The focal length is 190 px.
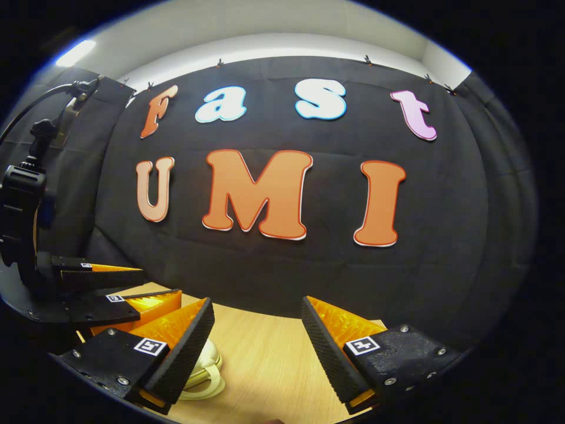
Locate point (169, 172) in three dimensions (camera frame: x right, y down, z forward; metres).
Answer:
(-0.431, -0.180, 0.623)

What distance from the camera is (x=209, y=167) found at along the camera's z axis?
608mm

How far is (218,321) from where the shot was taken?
0.530m

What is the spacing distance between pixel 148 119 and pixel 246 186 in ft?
2.360

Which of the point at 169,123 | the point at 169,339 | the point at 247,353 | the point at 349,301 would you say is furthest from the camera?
the point at 169,123

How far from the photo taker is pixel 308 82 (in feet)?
1.844

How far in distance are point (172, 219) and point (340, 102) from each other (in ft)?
2.622

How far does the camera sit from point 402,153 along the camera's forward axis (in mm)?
518

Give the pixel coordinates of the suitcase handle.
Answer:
(206, 373)

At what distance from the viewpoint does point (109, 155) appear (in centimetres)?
69.9

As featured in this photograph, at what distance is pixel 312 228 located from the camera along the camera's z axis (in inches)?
22.53

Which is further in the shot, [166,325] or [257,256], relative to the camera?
[257,256]

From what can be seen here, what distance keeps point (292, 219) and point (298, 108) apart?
43.6 cm

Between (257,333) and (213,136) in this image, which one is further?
(213,136)

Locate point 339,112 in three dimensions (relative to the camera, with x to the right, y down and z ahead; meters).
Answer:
(0.208, -0.381, 0.545)

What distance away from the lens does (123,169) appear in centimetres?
67.5

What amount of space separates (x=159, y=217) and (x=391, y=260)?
2.891ft

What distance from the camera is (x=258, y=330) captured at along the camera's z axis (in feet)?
1.701
